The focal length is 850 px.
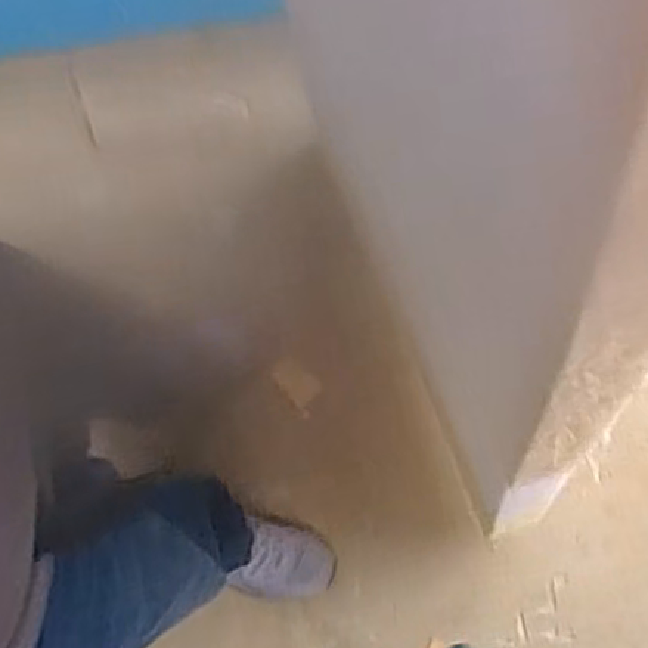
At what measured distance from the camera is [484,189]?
1.583m

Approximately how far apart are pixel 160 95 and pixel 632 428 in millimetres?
1069

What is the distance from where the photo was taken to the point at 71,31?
1592 millimetres

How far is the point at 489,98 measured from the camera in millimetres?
1533

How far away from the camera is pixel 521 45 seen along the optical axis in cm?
142.6

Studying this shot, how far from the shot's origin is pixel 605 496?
135.6cm

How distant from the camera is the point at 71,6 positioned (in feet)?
5.009

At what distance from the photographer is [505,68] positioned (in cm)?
147.6

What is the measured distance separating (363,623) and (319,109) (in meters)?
0.919

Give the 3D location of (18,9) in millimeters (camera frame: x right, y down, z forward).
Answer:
(-539, -566, 1527)

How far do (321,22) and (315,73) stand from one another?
0.313 feet

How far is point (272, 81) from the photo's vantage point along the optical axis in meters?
1.617

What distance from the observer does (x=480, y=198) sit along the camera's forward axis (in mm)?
1587

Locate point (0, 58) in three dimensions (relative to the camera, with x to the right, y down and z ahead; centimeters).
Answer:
(-61.2, -51.6, 165.5)

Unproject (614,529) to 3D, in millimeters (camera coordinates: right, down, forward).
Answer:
(464, 321, 1341)
